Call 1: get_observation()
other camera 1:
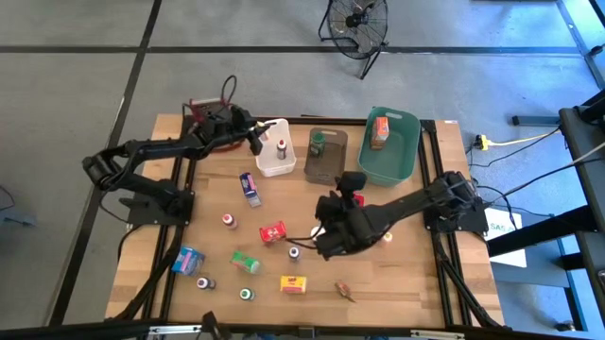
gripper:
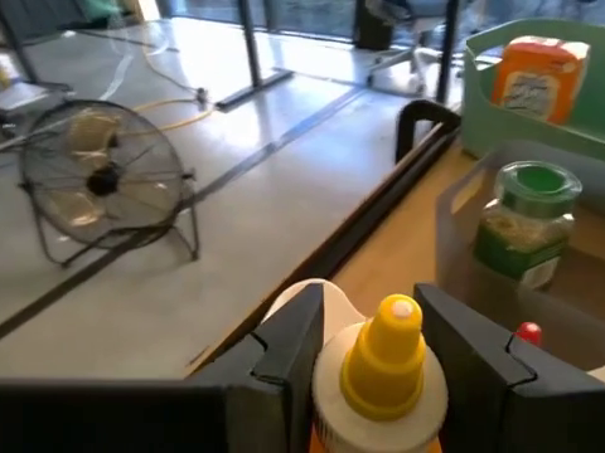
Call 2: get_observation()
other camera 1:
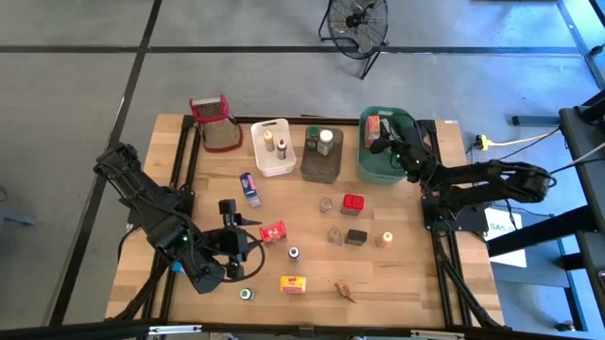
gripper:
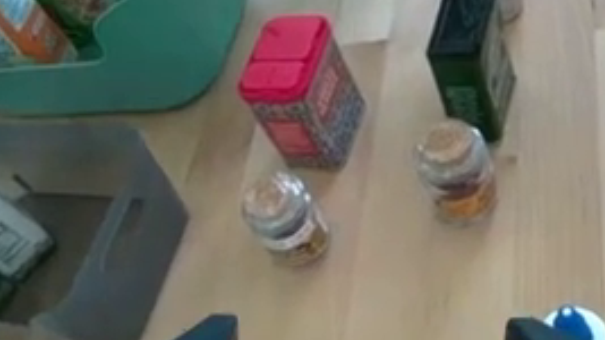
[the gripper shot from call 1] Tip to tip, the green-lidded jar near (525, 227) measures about 75 mm.
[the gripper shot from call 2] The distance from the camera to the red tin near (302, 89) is 435 mm.
